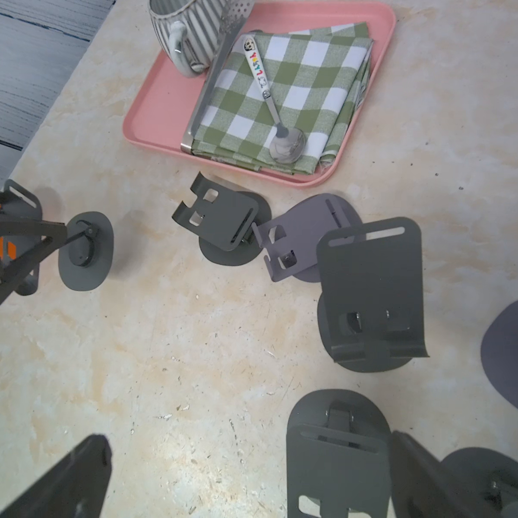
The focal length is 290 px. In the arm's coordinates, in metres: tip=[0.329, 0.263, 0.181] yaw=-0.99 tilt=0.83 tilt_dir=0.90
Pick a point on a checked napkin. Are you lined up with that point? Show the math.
Checked napkin: pixel (317, 61)
Where the gripper would land if lowered vertically: (315, 403)
Offset right in the picture ~ 0.025 m
Offset up in the picture ~ 0.327 m
Picture right, in the arm's axes = (cos(yaw), sin(yaw)) = (cos(-0.99), sin(-0.99)) = (0.549, -0.836)
Picture up, in the arm's axes = (-sin(yaw), cos(yaw)) = (0.836, 0.549)
Move = offset right * picture right + offset up * picture up = 0.025 * (0.549, -0.836) + 0.327 * (0.836, 0.549) = (0.287, 0.159) m
Goal = tip + move = (0.329, 0.263) + (0.287, 0.159) = (0.616, 0.422) m
Distance to move = sqrt(0.287**2 + 0.159**2) = 0.328 m
Lined up (within 0.02 m)? 0.328 >= 0.02, so no
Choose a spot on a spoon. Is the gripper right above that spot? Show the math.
Spoon: pixel (288, 143)
Where the gripper would land if lowered vertically: (315, 403)
Offset right in the picture ~ -0.009 m
Offset up in the picture ~ 0.228 m
Picture right, in the arm's axes = (cos(yaw), sin(yaw)) = (cos(-0.99), sin(-0.99)) = (0.549, -0.836)
Picture up, in the arm's axes = (-sin(yaw), cos(yaw)) = (0.836, 0.549)
Move = offset right * picture right + offset up * picture up = -0.009 * (0.549, -0.836) + 0.228 * (0.836, 0.549) = (0.186, 0.133) m
Goal = tip + move = (0.329, 0.263) + (0.186, 0.133) = (0.515, 0.396) m
Distance to move = sqrt(0.186**2 + 0.133**2) = 0.229 m
Lined up (within 0.02 m)? 0.229 >= 0.02, so no
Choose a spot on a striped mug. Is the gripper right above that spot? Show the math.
Striped mug: pixel (184, 20)
Where the gripper would land if lowered vertically: (315, 403)
Offset right in the picture ~ -0.109 m
Offset up in the picture ~ 0.368 m
Picture right, in the arm's axes = (cos(yaw), sin(yaw)) = (cos(-0.99), sin(-0.99)) = (0.549, -0.836)
Picture up, in the arm's axes = (-sin(yaw), cos(yaw)) = (0.836, 0.549)
Move = offset right * picture right + offset up * picture up = -0.109 * (0.549, -0.836) + 0.368 * (0.836, 0.549) = (0.248, 0.293) m
Goal = tip + move = (0.329, 0.263) + (0.248, 0.293) = (0.577, 0.556) m
Distance to move = sqrt(0.248**2 + 0.293**2) = 0.384 m
Lined up (within 0.02 m)? 0.384 >= 0.02, so no
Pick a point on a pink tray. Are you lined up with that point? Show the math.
Pink tray: pixel (156, 121)
Where the gripper would land if lowered vertically: (315, 403)
Offset right in the picture ~ -0.195 m
Offset up in the picture ~ 0.331 m
Picture right, in the arm's axes = (cos(yaw), sin(yaw)) = (cos(-0.99), sin(-0.99)) = (0.549, -0.836)
Picture up, in the arm's axes = (-sin(yaw), cos(yaw)) = (0.836, 0.549)
Move = offset right * picture right + offset up * picture up = -0.195 * (0.549, -0.836) + 0.331 * (0.836, 0.549) = (0.170, 0.345) m
Goal = tip + move = (0.329, 0.263) + (0.170, 0.345) = (0.499, 0.608) m
Distance to move = sqrt(0.170**2 + 0.345**2) = 0.385 m
Lined up (within 0.02 m)? 0.385 >= 0.02, so no
